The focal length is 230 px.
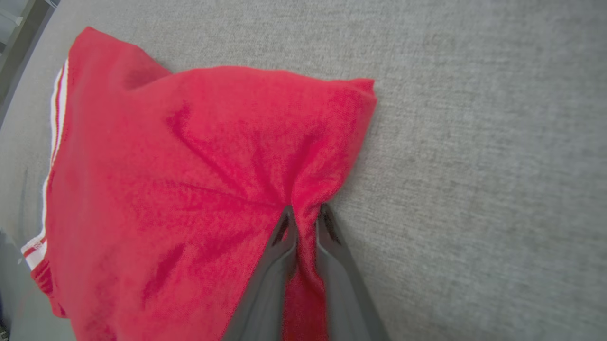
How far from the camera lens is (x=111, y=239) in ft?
0.356

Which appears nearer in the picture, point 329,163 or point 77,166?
point 329,163

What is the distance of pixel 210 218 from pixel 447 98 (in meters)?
0.103

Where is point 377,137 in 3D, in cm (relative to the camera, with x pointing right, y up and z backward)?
(2.8, 1.2, -8.8)

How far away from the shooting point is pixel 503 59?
0.256 feet

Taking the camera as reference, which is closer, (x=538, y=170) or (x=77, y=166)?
(x=538, y=170)

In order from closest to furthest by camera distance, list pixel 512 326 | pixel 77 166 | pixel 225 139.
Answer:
pixel 512 326 → pixel 225 139 → pixel 77 166

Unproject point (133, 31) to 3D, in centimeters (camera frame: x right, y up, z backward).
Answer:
(-14.0, 11.5, -18.7)

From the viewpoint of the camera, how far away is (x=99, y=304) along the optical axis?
111 mm

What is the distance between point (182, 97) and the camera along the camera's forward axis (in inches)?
4.06

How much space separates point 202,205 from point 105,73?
10.4 cm

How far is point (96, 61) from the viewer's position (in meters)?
0.136

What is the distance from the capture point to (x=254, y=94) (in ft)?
0.298

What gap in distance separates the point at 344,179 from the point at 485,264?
0.050m

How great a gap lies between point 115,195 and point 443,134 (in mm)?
143

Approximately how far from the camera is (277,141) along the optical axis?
0.087m

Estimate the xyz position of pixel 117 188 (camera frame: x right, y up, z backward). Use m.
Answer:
(-0.088, -0.009, -0.110)

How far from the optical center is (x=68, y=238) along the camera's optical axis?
131 millimetres

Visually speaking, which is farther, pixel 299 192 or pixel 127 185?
pixel 127 185

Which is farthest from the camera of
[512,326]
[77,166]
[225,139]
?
[77,166]

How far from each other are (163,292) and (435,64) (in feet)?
0.470

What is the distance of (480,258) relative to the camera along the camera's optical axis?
6.9 cm

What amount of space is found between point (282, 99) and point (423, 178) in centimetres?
5.7
